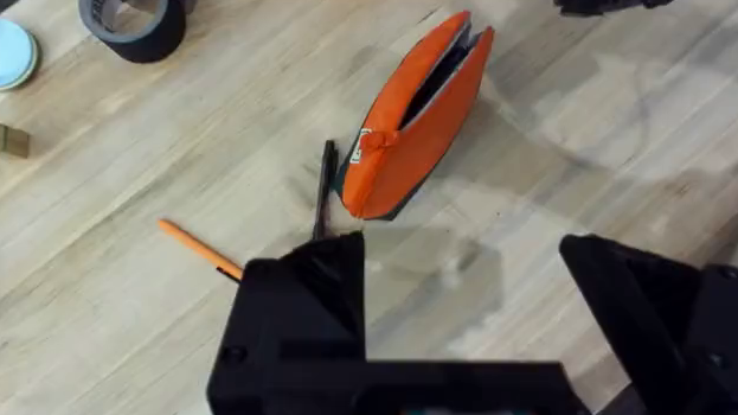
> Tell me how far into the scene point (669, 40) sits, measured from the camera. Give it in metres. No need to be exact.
The estimated depth of point (669, 40) from the camera is 0.50 m.
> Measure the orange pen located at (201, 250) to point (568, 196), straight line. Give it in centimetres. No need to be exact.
The orange pen located at (201, 250) and point (568, 196) are 41 cm apart.
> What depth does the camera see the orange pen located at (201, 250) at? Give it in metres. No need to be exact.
Measured from the camera, the orange pen located at (201, 250) is 0.46 m away.
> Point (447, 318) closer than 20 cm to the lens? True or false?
false
